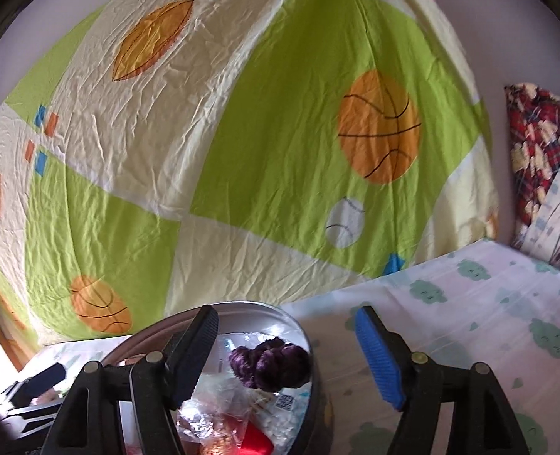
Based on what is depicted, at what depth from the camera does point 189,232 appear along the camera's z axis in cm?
31.7

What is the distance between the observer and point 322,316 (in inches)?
11.65

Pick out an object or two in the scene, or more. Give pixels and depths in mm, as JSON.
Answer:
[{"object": "scrunchie", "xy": [271, 363], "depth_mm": 129}]

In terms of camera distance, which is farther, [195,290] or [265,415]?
[195,290]

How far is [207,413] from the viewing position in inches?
4.48

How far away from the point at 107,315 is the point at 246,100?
43.8 cm

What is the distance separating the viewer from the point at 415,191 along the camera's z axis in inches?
12.15

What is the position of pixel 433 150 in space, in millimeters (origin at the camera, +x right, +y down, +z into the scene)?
(230, -122, 290)

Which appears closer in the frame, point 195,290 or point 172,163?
point 172,163

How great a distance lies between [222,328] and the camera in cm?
28.8

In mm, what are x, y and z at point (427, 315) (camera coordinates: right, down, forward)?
(171, 99, 222)

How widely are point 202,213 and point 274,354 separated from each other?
228 millimetres

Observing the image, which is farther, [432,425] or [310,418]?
[310,418]

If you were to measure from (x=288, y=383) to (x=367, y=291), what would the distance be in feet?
0.722

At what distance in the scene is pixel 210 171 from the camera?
0.958 ft

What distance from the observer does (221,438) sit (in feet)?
0.323

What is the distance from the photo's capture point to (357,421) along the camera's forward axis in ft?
0.445

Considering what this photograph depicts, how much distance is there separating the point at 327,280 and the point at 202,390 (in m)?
0.250
